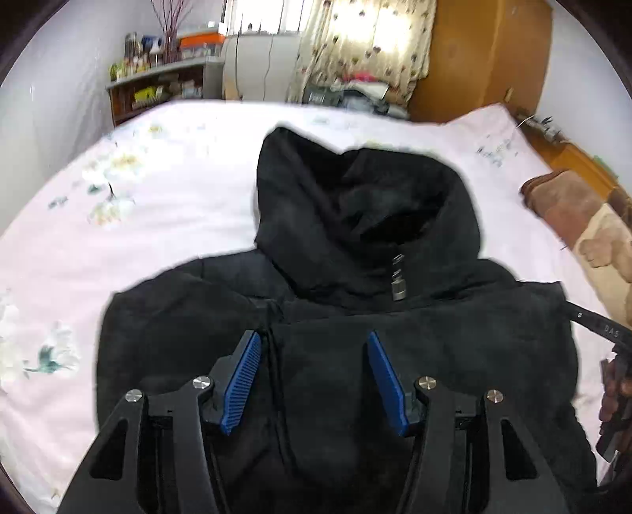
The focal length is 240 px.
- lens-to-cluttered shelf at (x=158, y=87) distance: 969 mm
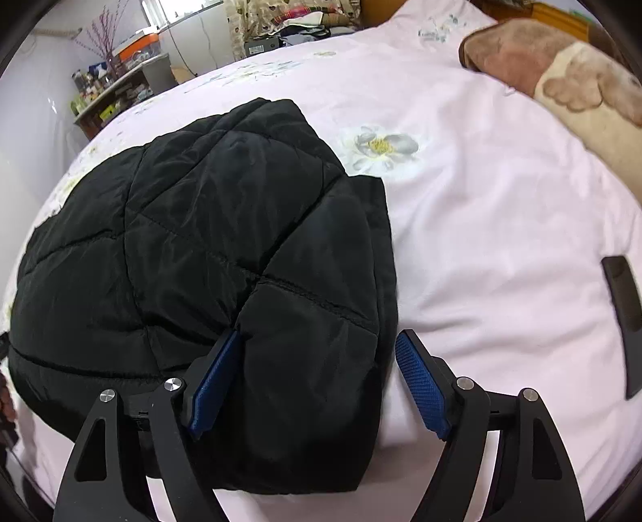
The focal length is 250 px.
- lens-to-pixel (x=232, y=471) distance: 78 mm
